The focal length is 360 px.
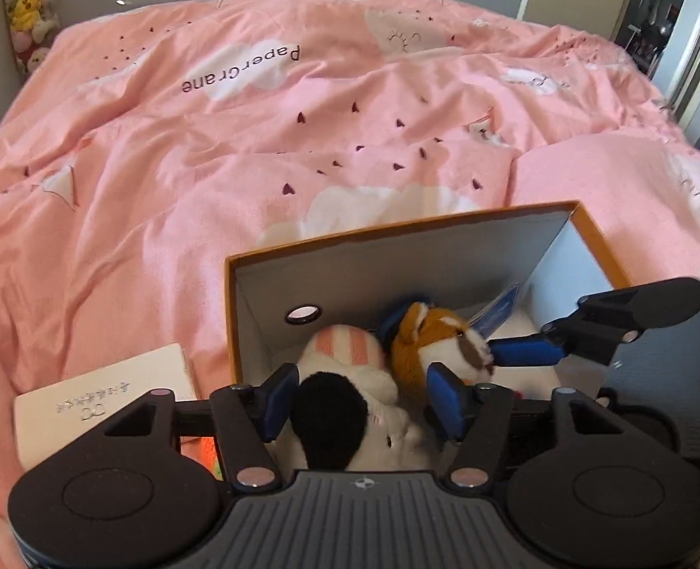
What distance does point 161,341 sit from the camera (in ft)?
0.776

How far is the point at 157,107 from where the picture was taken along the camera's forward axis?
15.80 inches

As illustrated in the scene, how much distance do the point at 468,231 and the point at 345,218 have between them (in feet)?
0.382

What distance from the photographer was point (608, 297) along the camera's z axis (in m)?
0.154

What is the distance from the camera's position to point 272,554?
43 mm

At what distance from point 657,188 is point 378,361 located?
1.143 feet

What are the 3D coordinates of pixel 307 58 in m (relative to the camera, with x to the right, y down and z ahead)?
(-0.062, -0.314, 0.436)

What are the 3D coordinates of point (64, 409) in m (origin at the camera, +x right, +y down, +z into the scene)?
(-0.197, 0.085, 0.181)

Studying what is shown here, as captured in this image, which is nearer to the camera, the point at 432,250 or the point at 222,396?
the point at 222,396

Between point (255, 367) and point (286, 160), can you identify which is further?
point (286, 160)

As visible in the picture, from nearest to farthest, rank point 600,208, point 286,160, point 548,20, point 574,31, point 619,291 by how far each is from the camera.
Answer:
point 619,291 < point 600,208 < point 286,160 < point 574,31 < point 548,20

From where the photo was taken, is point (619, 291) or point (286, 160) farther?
point (286, 160)

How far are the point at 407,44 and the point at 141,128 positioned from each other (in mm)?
510

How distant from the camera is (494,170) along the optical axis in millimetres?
354

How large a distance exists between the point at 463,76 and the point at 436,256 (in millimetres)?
484

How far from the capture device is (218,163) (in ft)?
1.066

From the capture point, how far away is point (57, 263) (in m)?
0.245

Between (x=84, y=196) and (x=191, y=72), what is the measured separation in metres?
0.252

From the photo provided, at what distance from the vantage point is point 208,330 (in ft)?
0.797

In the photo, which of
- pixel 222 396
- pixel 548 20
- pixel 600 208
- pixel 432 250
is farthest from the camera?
pixel 548 20

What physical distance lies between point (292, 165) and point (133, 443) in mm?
293

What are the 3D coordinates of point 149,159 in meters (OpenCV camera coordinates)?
(-0.214, -0.133, 0.329)

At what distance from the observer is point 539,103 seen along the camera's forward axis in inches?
19.54
